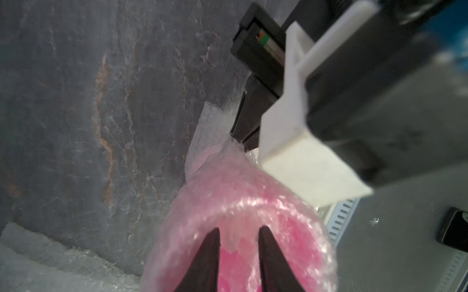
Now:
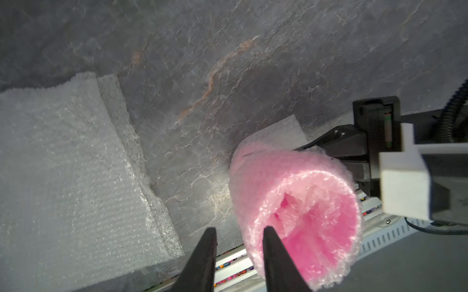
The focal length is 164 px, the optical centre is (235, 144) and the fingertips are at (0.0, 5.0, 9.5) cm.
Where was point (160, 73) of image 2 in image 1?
[50, 181]
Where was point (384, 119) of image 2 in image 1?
[262, 43]
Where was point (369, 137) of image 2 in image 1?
[262, 79]
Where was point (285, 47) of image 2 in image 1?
[142, 40]
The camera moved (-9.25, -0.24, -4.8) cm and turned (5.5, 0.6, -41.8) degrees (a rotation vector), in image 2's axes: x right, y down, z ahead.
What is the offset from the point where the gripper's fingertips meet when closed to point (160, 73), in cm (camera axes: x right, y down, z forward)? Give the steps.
Same point in image 1: (50, 181)
Lens distortion: small
With the camera's turn undone = (50, 181) rotated by (-5.5, -0.6, 41.8) degrees = (66, 62)
Disparity in x = 66 - 160 = -94 px
Pixels from centre = 66 - 235 = -169 px
Depth = (focal length · move right - pixels from centre · move ahead) / disparity = (164 · (-9.25) - (-169) · (-4.8)) / (-94) = (-1517 - 811.2) / (-94) = -2328.2 / (-94) = 24.8 cm
Right of the camera ≈ -11.3 cm
Down from the camera ≈ -10.0 cm
Offset = (right, down, depth) - fingertips = (-11.3, -10.0, 24.8) - (0.0, 5.0, 9.5) = (-11.3, -15.0, 15.3) cm
Would the fingertips close on that exact spot? no
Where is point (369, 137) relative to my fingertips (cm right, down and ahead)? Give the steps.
Same point in image 1: (262, 79)
Lens distortion: small
With the camera's turn undone = (262, 79) rotated by (-5.5, -0.6, 41.8) degrees = (290, 128)
Disparity in x = 290 - 369 = -79 px
Pixels from centre = 290 - 235 = 55 px
Depth = (focal length · move right - pixels from centre · move ahead) / disparity = (164 · (-9.25) - 55 · (-4.8)) / (-79) = (-1517 - (-264)) / (-79) = -1253 / (-79) = 15.9 cm
Right of the camera = (x - centre x) · depth / focal length = (369 - 235) · 15.9 / 164 = 13.0 cm
Down from the camera = (y - centre y) · depth / focal length = (137 - 144) · 15.9 / 164 = -0.7 cm
Offset = (right, down, depth) - fingertips = (13.0, -0.7, 15.9) - (0.0, 5.0, 9.5) = (13.0, -5.7, 6.4) cm
Would the fingertips close on that exact spot? no
